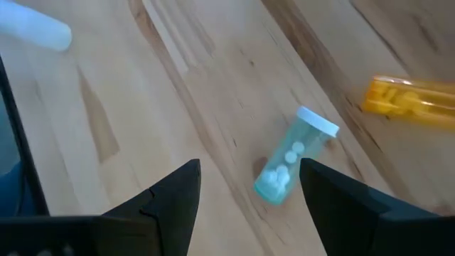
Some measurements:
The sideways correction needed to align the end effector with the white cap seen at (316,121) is 3.8cm right.
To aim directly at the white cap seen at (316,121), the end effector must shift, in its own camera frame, up.
